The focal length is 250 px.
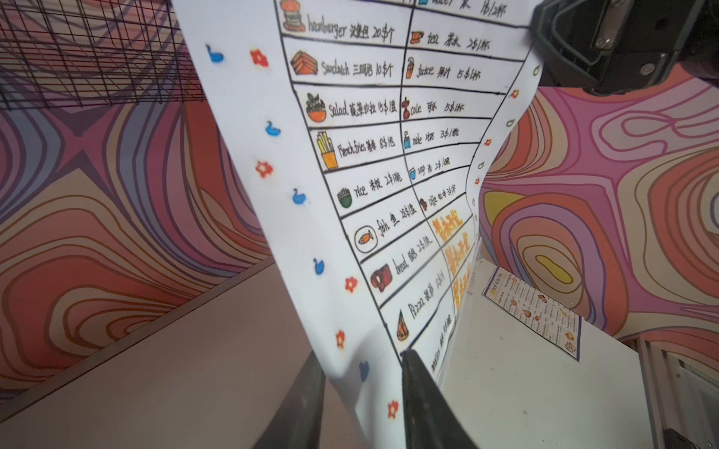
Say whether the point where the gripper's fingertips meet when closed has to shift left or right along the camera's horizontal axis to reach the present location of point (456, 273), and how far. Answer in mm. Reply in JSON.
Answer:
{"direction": "right", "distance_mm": 67}

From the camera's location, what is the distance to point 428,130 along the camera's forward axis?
0.522ft

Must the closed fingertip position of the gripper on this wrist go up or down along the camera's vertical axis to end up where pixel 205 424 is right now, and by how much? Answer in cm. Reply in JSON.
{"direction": "down", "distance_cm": 20.4}

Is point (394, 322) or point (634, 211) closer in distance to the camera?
point (394, 322)

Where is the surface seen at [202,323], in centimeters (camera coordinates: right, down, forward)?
(-27.5, 16.6, 43.4)

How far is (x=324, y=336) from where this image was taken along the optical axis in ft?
0.29

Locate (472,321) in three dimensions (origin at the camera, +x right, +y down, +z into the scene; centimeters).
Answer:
(23.7, 20.0, 53.3)

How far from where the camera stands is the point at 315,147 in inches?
4.03

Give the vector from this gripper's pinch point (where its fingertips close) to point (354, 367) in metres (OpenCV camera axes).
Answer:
(-0.003, 0.003, 0.002)

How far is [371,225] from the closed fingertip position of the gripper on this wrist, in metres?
0.06

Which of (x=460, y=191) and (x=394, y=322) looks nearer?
(x=394, y=322)

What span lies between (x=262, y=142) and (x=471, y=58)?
0.14 m

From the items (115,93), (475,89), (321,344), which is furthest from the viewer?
(115,93)

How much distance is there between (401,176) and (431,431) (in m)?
0.11

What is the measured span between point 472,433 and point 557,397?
0.624ft

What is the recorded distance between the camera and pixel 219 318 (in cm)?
44.5

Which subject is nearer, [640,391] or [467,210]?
[467,210]

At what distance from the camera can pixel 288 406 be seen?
0.221 feet

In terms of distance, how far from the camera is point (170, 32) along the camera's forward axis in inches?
11.79

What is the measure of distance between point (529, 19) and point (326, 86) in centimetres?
13.9

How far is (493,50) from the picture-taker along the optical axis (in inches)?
6.01

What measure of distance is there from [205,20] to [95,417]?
481 mm

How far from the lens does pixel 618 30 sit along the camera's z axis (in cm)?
16.4

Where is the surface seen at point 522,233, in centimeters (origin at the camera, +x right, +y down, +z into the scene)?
(43.1, 3.2, 67.1)

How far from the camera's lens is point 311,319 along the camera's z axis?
87 millimetres

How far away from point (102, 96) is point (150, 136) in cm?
5.7

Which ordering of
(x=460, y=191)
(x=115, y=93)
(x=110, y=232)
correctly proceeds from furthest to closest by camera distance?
(x=110, y=232) > (x=115, y=93) > (x=460, y=191)
